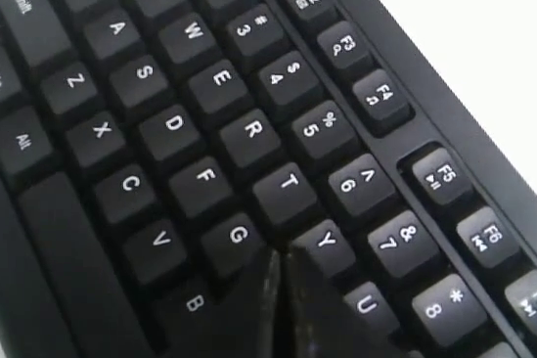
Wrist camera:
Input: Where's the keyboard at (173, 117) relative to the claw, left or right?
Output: Relative to my fingers, the keyboard at (173, 117) is on my left.
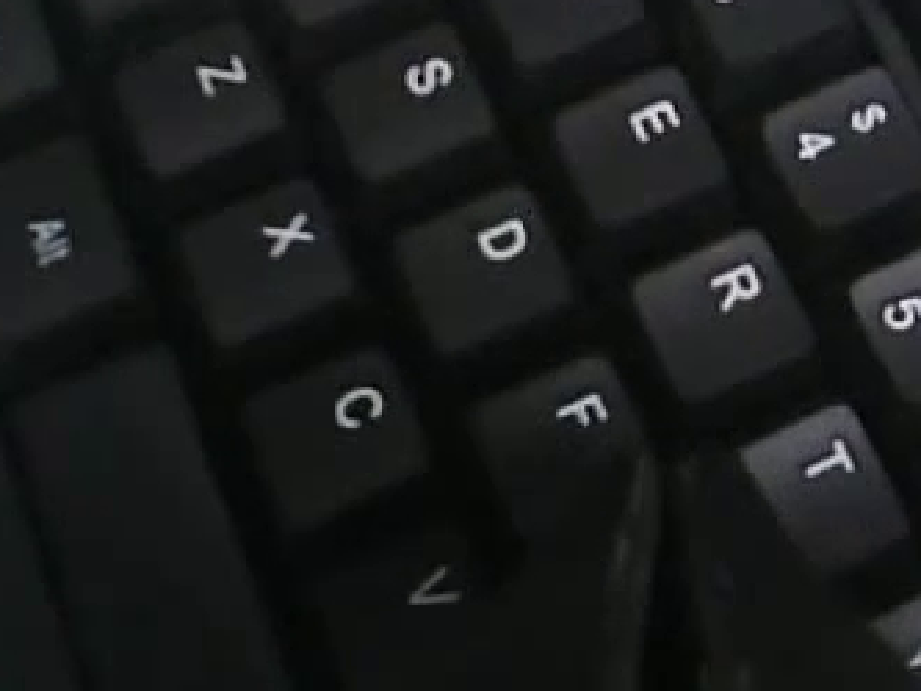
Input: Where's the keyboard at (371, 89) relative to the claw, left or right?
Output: Relative to my fingers, the keyboard at (371, 89) is on my left.
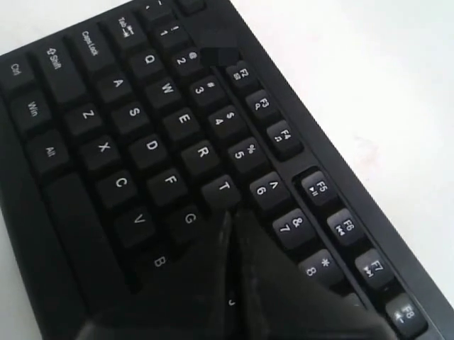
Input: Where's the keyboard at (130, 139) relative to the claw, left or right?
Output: Relative to my fingers, the keyboard at (130, 139) is on my left.
